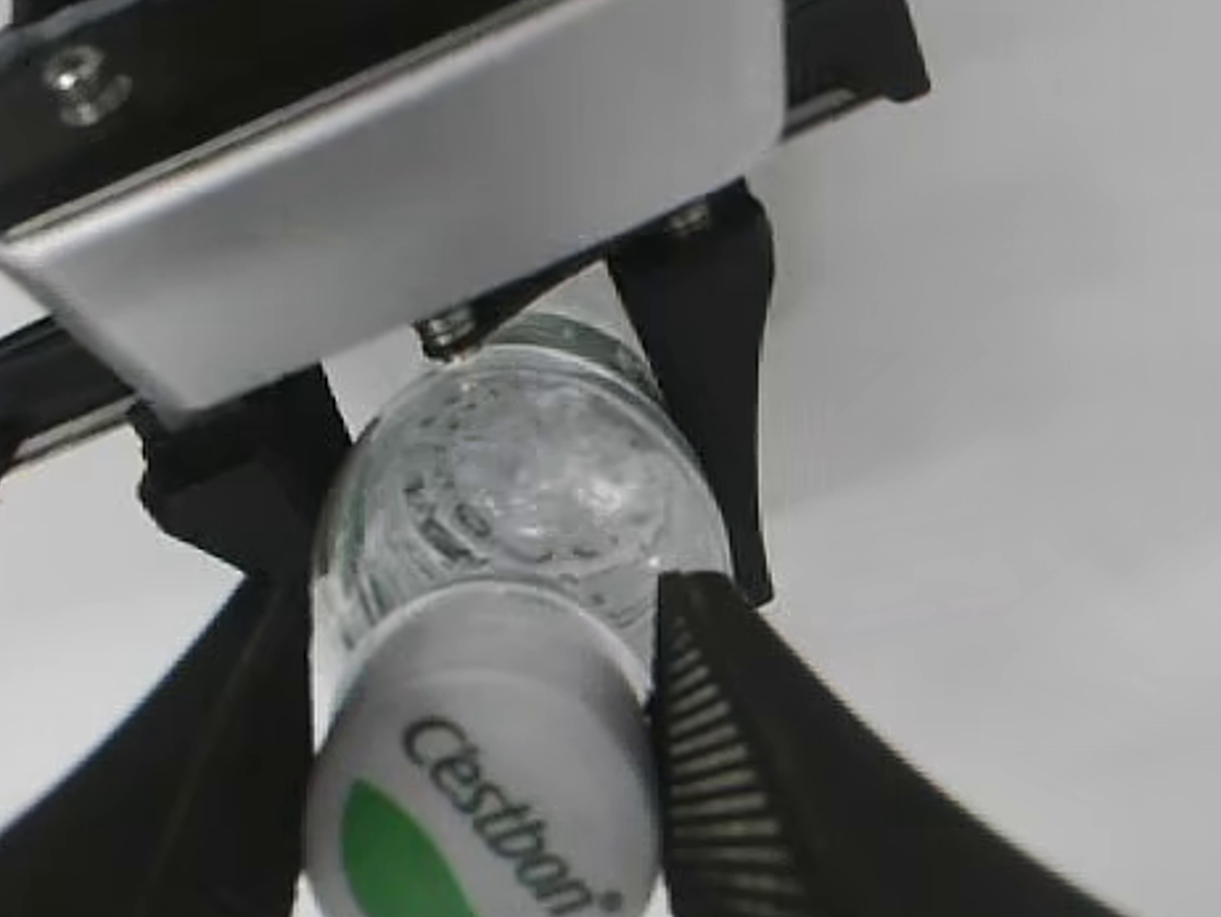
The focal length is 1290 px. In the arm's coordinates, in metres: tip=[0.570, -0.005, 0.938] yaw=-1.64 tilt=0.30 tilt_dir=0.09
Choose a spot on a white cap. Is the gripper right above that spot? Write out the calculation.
White cap: pixel (482, 828)
Going straight down, the gripper lands at: (489, 670)
Offset right in the image ≈ 0.000 m
Offset up in the image ≈ -0.009 m
Image right, in the arm's axes = (cos(yaw), sin(yaw)) = (cos(-1.64), sin(-1.64)) = (-0.069, -0.998)
Image up, in the arm's axes = (-sin(yaw), cos(yaw)) = (0.998, -0.069)
Move = offset right × image right + offset up × image up = 0.000 × (-0.069, -0.998) + (-0.009) × (0.998, -0.069) = (-0.009, 0.001) m
Target = tip + move = (0.570, -0.005) + (-0.009, 0.001) = (0.561, -0.004) m
Length of the move = √((-0.009)² + 0.001²) = 0.009 m
Lined up (within 0.02 m)? 0.009 < 0.02, so yes
